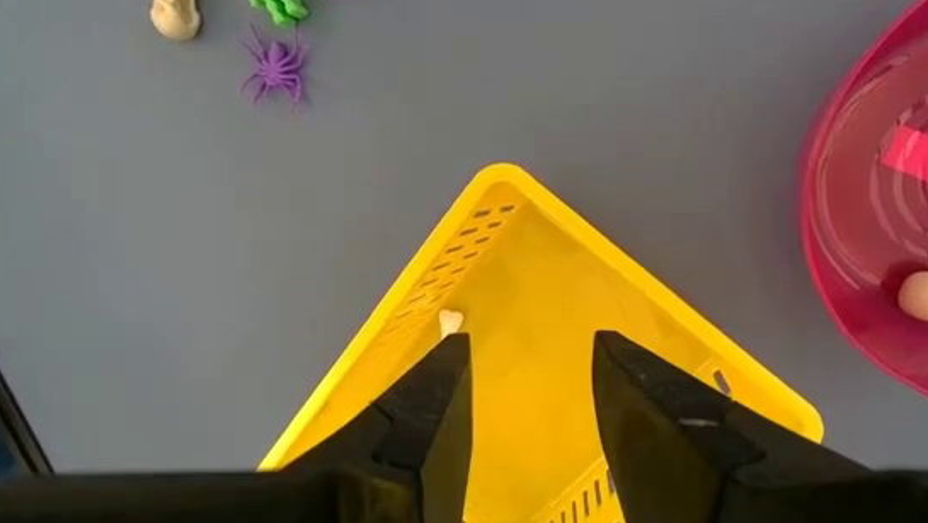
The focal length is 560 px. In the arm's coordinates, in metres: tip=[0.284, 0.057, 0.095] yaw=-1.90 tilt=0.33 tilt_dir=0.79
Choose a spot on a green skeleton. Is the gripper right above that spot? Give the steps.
Green skeleton: at (266, 0)
Where the gripper would land: (586, 266)
Error right in the picture: about -0.113 m
Error up in the picture: about 0.093 m
Picture right, in the arm's axes = (cos(yaw), sin(yaw)) = (cos(-1.90), sin(-1.90)) = (-0.323, -0.946)
Picture up, in the arm's axes = (-sin(yaw), cos(yaw)) = (0.946, -0.323)
Move = error right * picture right + error up * picture up = -0.113 * (-0.323, -0.946) + 0.093 * (0.946, -0.323) = (0.124, 0.077) m
Target = tip + move = (0.284, 0.057) + (0.124, 0.077) = (0.408, 0.134) m
Distance to move = sqrt(0.124^2 + 0.077^2) = 0.146 m
Lined up (within 0.02 m)? 0.146 >= 0.02, so no
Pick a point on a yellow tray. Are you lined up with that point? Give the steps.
Yellow tray: at (516, 264)
Where the gripper would land: (586, 266)
Error right in the picture: about -0.025 m
Error up in the picture: about 0.000 m
Picture right, in the arm's axes = (cos(yaw), sin(yaw)) = (cos(-1.90), sin(-1.90)) = (-0.323, -0.946)
Picture up, in the arm's axes = (-sin(yaw), cos(yaw)) = (0.946, -0.323)
Move = error right * picture right + error up * picture up = -0.025 * (-0.323, -0.946) + 0.000 * (0.946, -0.323) = (0.008, 0.024) m
Target = tip + move = (0.284, 0.057) + (0.008, 0.024) = (0.292, 0.081) m
Distance to move = sqrt(0.008^2 + 0.024^2) = 0.025 m
Lined up (within 0.02 m)? 0.025 >= 0.02, so no
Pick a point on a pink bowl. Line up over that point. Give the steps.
Pink bowl: at (916, 130)
Where the gripper would land: (586, 266)
Error right in the picture: about 0.096 m
Error up in the picture: about 0.048 m
Picture right, in the arm's axes = (cos(yaw), sin(yaw)) = (cos(-1.90), sin(-1.90)) = (-0.323, -0.946)
Picture up, in the arm's axes = (-sin(yaw), cos(yaw)) = (0.946, -0.323)
Move = error right * picture right + error up * picture up = 0.096 * (-0.323, -0.946) + 0.048 * (0.946, -0.323) = (0.014, -0.106) m
Target = tip + move = (0.284, 0.057) + (0.014, -0.106) = (0.298, -0.049) m
Distance to move = sqrt(0.014^2 + (-0.106)^2) = 0.107 m
Lined up before moving (within 0.02 m)? 0.107 >= 0.02, so no
